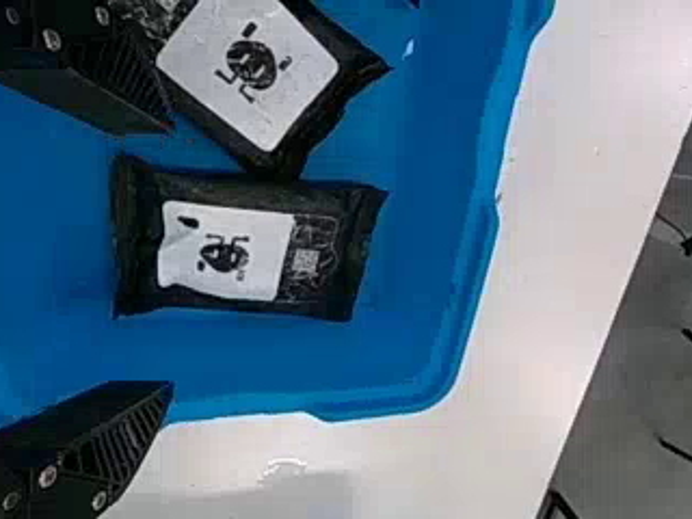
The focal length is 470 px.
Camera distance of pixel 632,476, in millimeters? 1935mm
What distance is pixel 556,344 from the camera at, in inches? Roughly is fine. 15in
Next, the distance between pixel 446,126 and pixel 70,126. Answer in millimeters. 185mm
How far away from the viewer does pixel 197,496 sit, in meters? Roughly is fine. 0.36m
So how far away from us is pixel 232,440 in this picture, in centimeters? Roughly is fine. 34cm
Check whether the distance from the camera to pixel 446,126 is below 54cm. Yes
